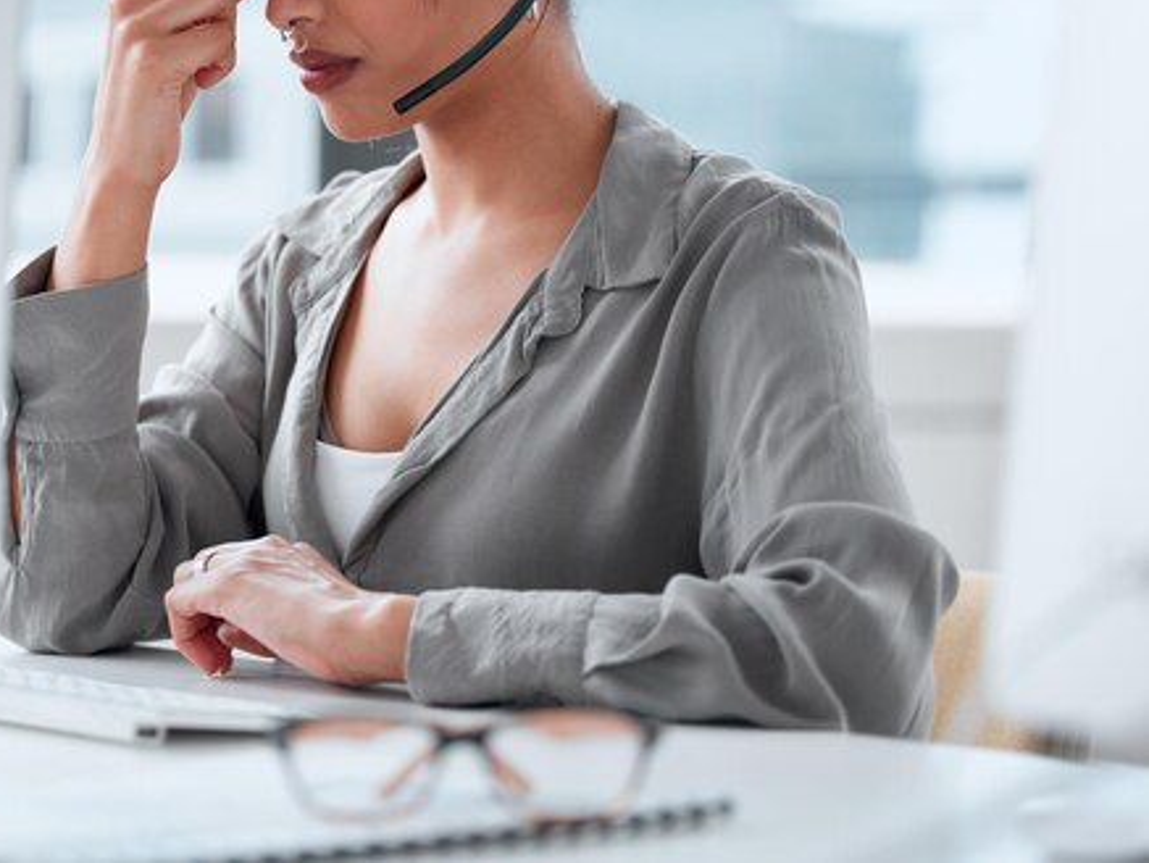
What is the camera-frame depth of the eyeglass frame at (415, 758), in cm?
152.2
